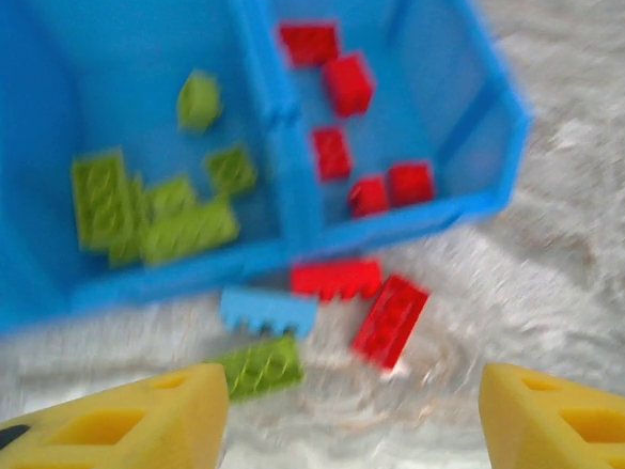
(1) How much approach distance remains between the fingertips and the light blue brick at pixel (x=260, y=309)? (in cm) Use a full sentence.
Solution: The approach depth from the fingertips to the light blue brick at pixel (x=260, y=309) is about 16 centimetres.
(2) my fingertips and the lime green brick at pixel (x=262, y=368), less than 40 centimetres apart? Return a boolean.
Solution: True
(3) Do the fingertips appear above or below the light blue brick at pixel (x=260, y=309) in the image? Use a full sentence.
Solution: In the image, the fingertips are below the light blue brick at pixel (x=260, y=309).
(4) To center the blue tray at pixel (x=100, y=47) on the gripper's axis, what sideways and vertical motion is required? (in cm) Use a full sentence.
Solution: In gripper coordinates, pointing the fingers straight at the blue tray at pixel (x=100, y=47) calls for a shift of 21 centimetres to the left and 6 centimetres up.
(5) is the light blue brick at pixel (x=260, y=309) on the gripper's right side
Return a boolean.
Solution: False
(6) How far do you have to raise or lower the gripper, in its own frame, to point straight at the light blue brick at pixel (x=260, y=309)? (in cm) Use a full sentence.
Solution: In the tool frame, the vertical correction needed to align with the light blue brick at pixel (x=260, y=309) is 10 centimetres down.
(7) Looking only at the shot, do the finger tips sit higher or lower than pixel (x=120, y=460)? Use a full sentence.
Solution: In the shot, the finger tips appear higher than pixel (x=120, y=460).
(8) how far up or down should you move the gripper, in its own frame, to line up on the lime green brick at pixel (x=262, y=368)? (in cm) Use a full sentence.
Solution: In gripper coordinates, the vertical correction needed to align with the lime green brick at pixel (x=262, y=368) is 13 centimetres down.
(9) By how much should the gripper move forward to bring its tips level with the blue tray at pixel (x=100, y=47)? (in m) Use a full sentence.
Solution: Along the tool axis, the blue tray at pixel (x=100, y=47) sits beyond the tool tip by 0.30 metres.
